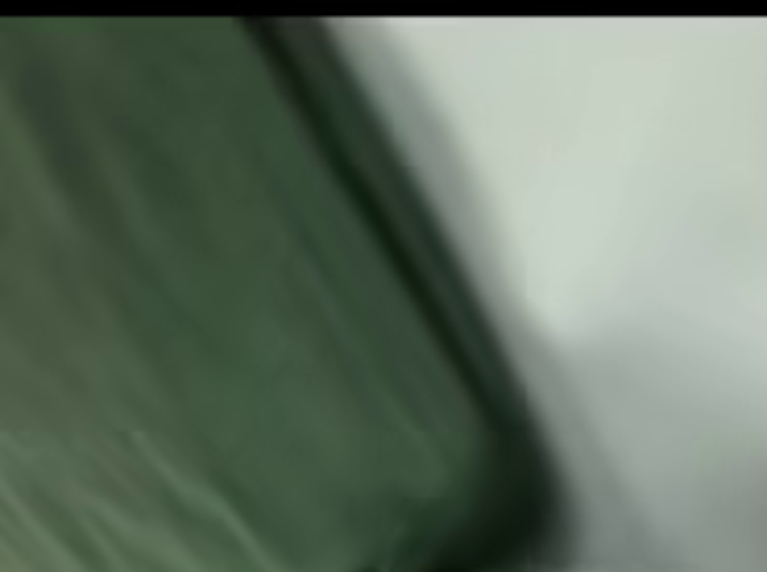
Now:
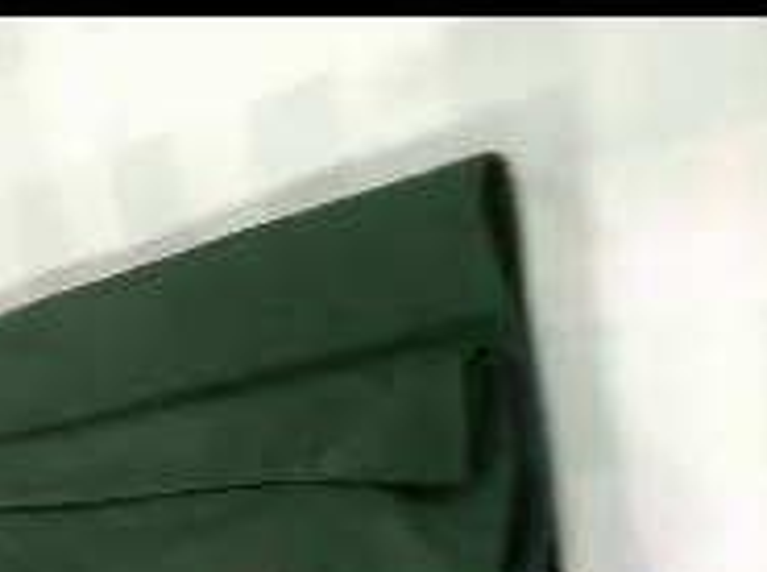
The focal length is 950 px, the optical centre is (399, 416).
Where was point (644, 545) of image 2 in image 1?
out of view
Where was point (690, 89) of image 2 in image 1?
out of view
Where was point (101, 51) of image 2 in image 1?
out of view
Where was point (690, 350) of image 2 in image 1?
out of view
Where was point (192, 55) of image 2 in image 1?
out of view
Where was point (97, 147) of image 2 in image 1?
out of view
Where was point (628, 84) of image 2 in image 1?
out of view
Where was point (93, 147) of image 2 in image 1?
out of view
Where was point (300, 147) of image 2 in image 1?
out of view
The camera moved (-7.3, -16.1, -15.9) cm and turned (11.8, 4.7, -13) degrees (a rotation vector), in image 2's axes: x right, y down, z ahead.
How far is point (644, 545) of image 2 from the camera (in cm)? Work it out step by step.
Same point in image 1: out of view, so can't triangulate
Depth ≈ 25.7 cm
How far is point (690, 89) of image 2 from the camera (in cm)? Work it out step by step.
Same point in image 1: out of view, so can't triangulate
Depth ≈ 21.5 cm
